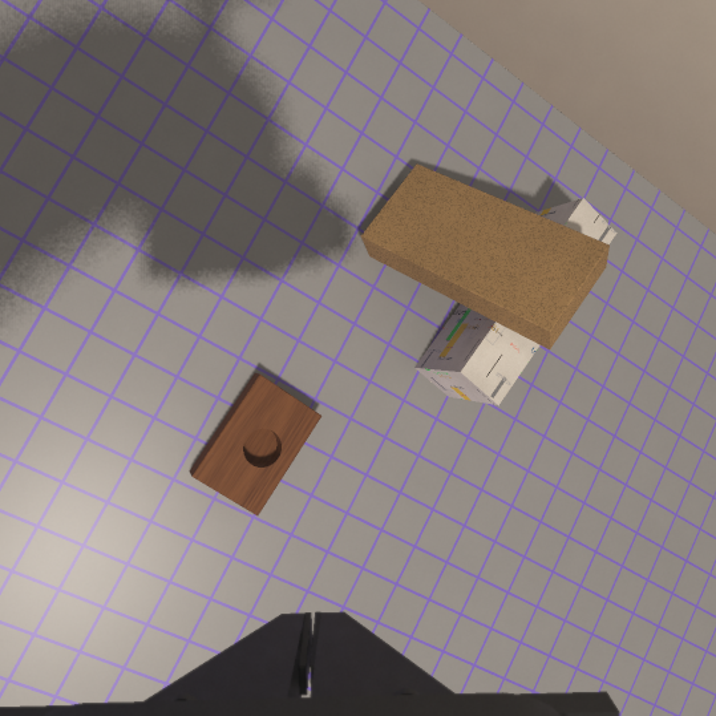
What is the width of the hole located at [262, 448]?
about 23 mm
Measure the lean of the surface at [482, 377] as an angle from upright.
about 90 degrees
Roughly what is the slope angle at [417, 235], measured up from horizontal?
about 42 degrees
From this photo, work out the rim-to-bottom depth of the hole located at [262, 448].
about 13 mm
